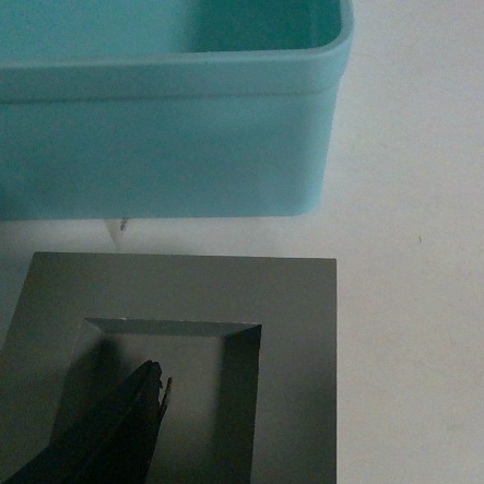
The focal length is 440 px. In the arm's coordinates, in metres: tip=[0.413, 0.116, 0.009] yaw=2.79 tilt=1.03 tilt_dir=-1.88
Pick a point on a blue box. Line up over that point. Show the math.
Blue box: at (91, 108)
Spot straight below the gripper: (318, 374)
Gap right in the picture ≈ -0.073 m
Gap up in the picture ≈ 0.086 m
Picture right, in the arm's axes = (cos(yaw), sin(yaw)) = (cos(2.79), sin(2.79)) = (-0.939, 0.344)
Picture up, in the arm's axes = (-sin(yaw), cos(yaw)) = (-0.344, -0.939)
Move = gap right × picture right + gap up × picture up = -0.073 × (-0.939, 0.344) + 0.086 × (-0.344, -0.939) = (0.039, -0.106) m
New position = tip + move = (0.413, 0.116) + (0.039, -0.106) = (0.452, 0.010) m
Length of the move = √(0.039² + (-0.106)²) = 0.113 m
Lined up to begin with (within 0.02 m)? 0.113 ≥ 0.02, so no
